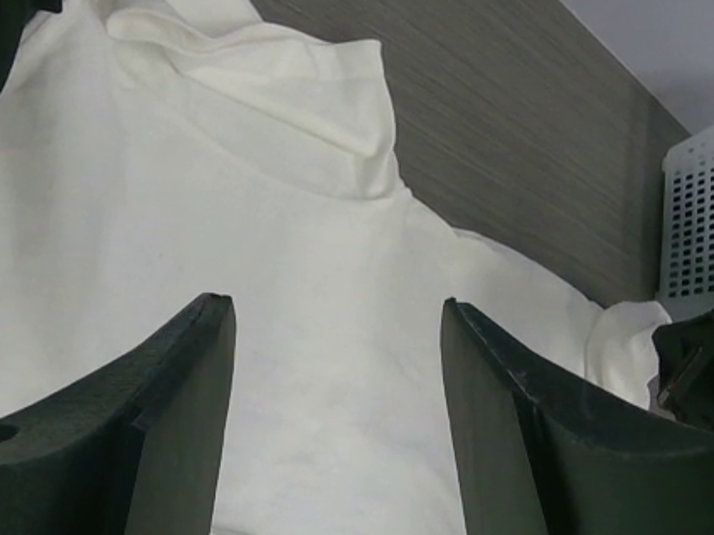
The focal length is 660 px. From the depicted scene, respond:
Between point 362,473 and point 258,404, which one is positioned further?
point 362,473

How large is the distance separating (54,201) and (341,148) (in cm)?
16.8

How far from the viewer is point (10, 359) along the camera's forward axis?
26.3 cm

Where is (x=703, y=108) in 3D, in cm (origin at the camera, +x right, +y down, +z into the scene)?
(37.9, -17.4, 71.4)

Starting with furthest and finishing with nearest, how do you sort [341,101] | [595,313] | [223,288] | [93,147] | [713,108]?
[713,108], [595,313], [341,101], [223,288], [93,147]

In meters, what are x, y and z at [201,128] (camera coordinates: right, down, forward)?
(-0.078, -0.070, 0.329)

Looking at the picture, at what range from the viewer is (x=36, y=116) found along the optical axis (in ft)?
0.881

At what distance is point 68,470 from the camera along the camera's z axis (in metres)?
0.062

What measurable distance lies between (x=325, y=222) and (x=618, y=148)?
0.392 m

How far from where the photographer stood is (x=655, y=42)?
0.625 metres

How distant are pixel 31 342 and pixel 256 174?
0.456 ft

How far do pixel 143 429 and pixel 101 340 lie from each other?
221 mm

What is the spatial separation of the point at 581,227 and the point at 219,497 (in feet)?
1.299

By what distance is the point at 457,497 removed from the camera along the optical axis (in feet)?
1.425

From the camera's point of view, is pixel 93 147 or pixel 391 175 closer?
pixel 93 147

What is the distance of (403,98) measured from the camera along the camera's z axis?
439 mm

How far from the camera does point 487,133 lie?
0.498 m

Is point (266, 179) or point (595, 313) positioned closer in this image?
point (266, 179)

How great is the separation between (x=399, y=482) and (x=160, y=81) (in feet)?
0.864

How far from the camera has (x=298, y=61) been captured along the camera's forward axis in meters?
0.363

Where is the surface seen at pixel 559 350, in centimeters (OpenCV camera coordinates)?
(16.2, 6.6, 53.2)

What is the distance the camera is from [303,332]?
0.363m

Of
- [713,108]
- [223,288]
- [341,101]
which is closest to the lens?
[223,288]
